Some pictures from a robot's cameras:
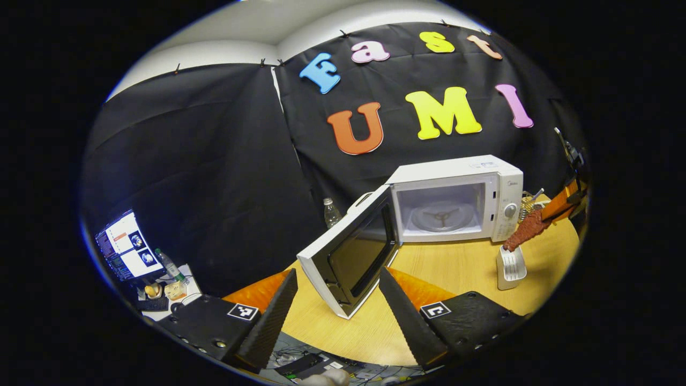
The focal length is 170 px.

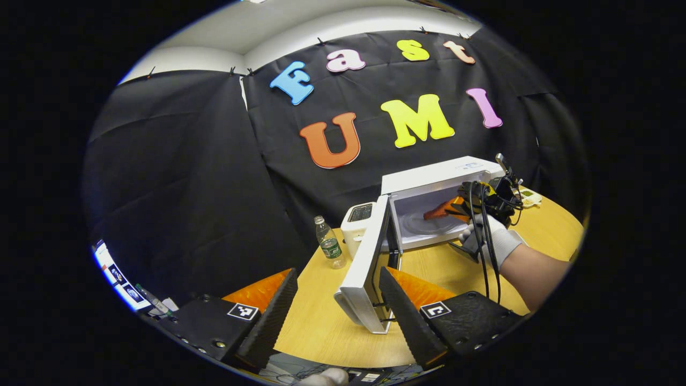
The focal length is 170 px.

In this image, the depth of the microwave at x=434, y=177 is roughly 18.3 inches.
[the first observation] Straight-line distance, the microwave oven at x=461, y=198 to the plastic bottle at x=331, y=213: 19.1 inches.
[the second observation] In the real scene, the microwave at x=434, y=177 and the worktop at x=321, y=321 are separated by 22.2 inches, point to point.
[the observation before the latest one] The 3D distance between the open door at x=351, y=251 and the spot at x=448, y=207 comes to 17.9 inches.
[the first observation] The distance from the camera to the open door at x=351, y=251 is 12.5 inches.
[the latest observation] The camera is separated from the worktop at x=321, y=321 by 12.9 inches.
